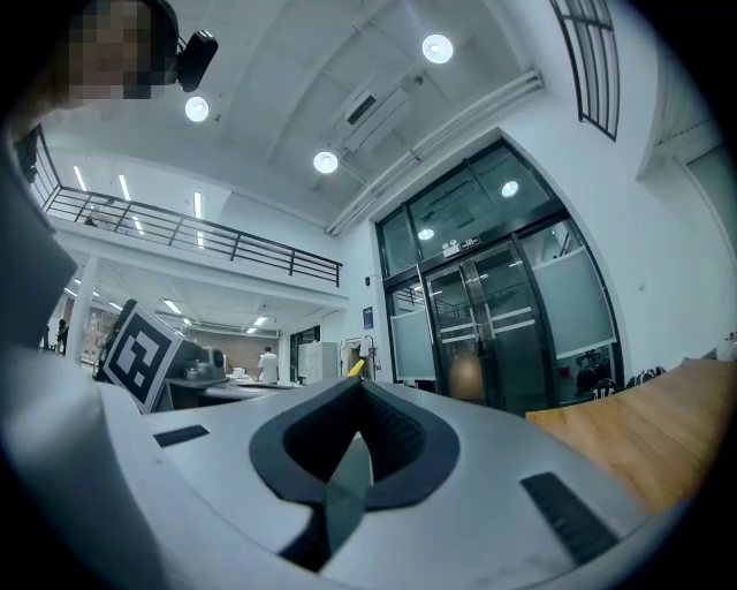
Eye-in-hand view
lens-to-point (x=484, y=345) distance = 6.9 feet
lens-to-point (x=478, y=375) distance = 6.8 feet
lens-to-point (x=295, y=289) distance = 11.6 feet
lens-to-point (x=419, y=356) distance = 9.5 feet
